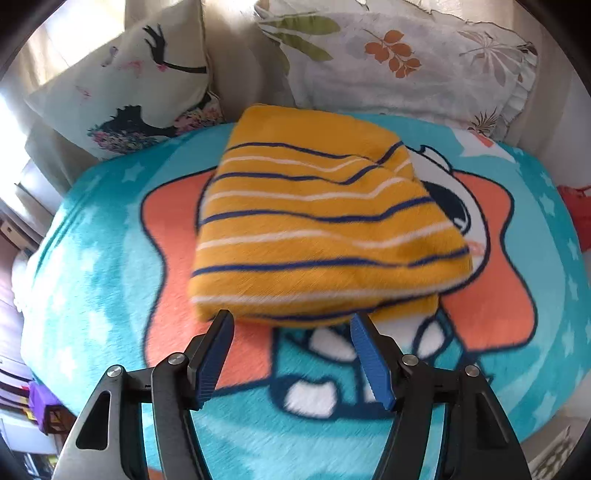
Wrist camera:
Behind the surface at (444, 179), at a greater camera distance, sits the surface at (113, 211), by 0.038 meters.
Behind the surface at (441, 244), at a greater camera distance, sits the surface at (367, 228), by 0.029 meters.
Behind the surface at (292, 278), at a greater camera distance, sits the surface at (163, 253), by 0.088 meters.
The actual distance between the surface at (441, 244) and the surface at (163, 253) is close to 0.260 meters.
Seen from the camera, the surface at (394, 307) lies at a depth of 0.154 meters.
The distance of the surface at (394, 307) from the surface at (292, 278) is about 0.081 meters.
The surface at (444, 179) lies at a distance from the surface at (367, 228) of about 0.186 meters.
